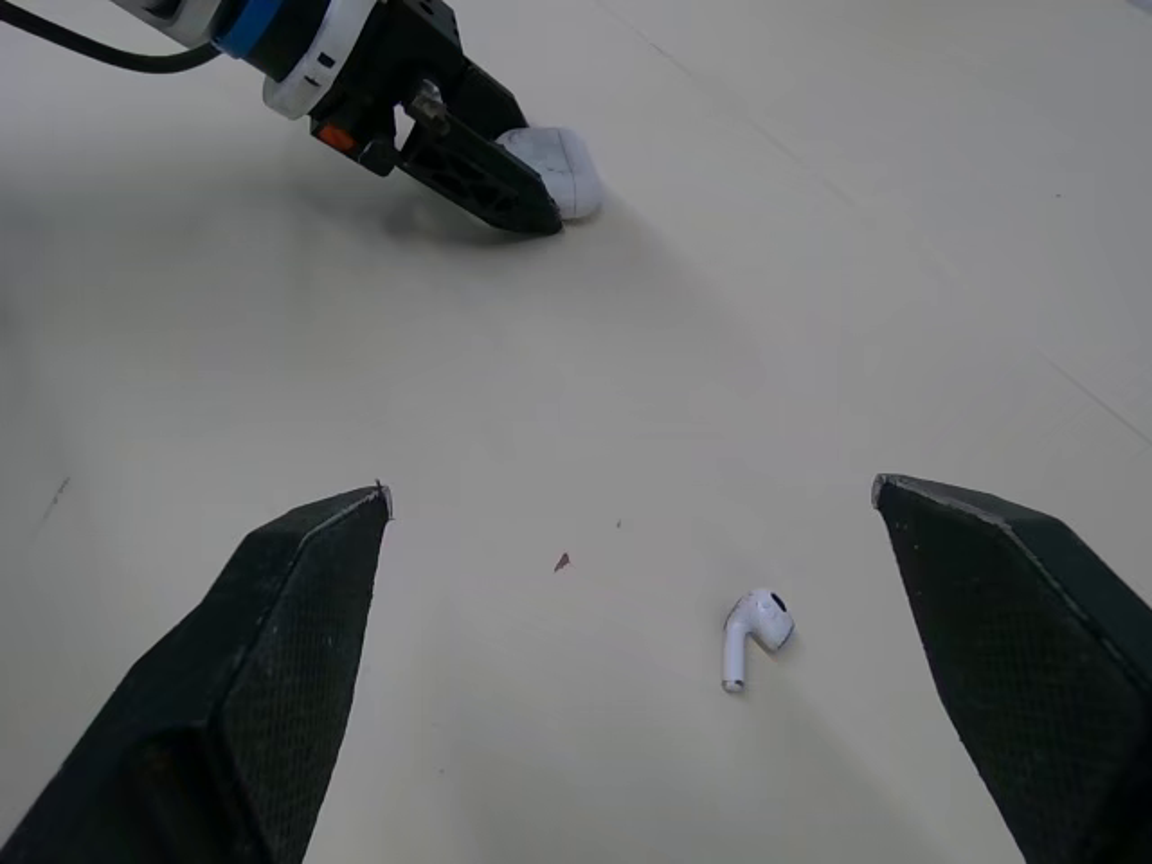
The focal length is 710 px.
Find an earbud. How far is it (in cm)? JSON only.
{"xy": [758, 611], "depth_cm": 21.0}
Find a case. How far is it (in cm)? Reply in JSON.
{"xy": [553, 168], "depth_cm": 31.6}
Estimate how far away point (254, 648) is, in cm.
6.3
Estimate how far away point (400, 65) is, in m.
0.271
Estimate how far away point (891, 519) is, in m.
0.099
